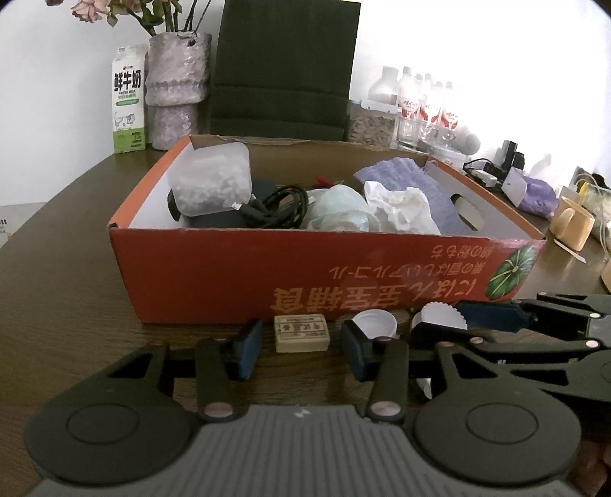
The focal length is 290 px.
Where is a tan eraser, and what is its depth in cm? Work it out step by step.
Position in the image: (301, 332)
Edges: (274, 334), (328, 332)
Size in pixels = sqrt((328 - 274)^2 + (334 - 332)^2) = 54 px
Real size: about 3.2 cm
Distance from the camera = focal length * real size / size in pixels = 290 * 3.2 / 54 = 17.2 cm
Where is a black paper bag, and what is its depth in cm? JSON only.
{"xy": [282, 69], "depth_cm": 44.0}
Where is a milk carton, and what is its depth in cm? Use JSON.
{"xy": [129, 99], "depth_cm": 43.6}
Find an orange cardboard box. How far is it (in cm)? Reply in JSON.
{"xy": [228, 275], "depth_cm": 14.7}
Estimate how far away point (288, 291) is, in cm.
16.1
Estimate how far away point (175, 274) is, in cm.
14.1
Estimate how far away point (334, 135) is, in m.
0.52
